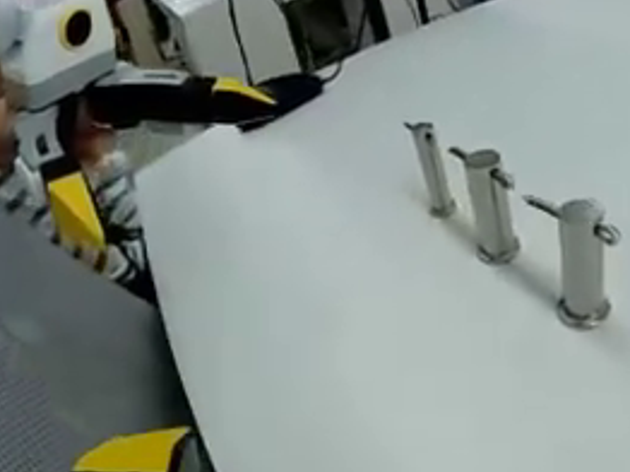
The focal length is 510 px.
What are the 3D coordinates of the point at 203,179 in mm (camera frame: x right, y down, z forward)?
(-116, -55, 508)

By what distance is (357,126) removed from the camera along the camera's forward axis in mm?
476

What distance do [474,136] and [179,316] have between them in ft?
0.870

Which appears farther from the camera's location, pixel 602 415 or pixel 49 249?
pixel 49 249

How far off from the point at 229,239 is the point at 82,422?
7.54 inches

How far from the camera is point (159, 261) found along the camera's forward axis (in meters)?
0.416

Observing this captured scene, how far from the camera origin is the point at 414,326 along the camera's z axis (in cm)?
26.2

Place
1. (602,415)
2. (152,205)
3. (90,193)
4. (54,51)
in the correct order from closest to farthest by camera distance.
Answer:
(602,415) → (90,193) → (54,51) → (152,205)

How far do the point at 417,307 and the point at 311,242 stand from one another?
4.24 inches

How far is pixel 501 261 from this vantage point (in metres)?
0.272

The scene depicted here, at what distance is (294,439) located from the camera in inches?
9.31

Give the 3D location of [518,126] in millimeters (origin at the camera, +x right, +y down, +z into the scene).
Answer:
(160, -89, 377)

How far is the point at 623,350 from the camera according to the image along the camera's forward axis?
19.7 centimetres

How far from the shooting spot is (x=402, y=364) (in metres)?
0.246

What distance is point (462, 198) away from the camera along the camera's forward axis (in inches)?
13.03

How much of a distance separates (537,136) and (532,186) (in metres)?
0.069

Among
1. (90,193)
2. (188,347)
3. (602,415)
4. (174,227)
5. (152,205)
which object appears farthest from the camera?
(152,205)

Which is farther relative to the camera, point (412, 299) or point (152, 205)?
point (152, 205)

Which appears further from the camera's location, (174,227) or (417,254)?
(174,227)

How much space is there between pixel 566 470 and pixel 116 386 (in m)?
0.252

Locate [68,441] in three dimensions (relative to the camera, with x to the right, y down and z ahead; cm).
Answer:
(-13.6, 10.2, 22.7)

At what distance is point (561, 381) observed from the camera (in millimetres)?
201

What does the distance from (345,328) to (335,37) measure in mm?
2666
